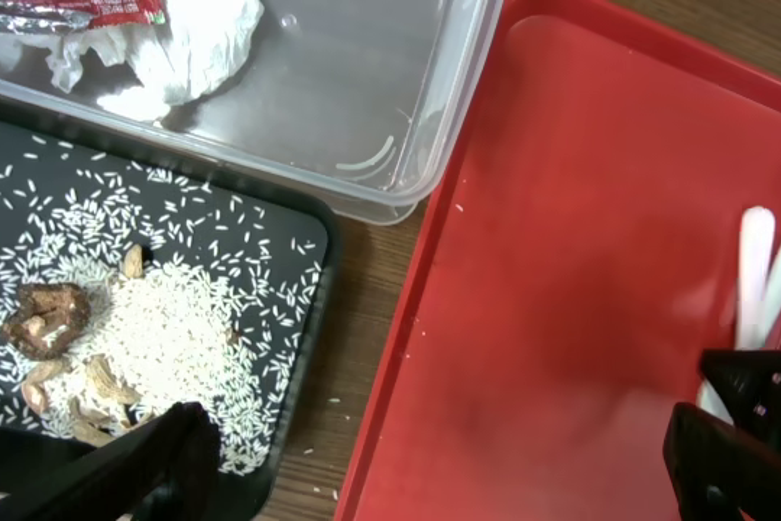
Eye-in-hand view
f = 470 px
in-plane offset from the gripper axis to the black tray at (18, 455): Left: 233mm and down: 135mm.
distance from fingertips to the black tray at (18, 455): 292mm.
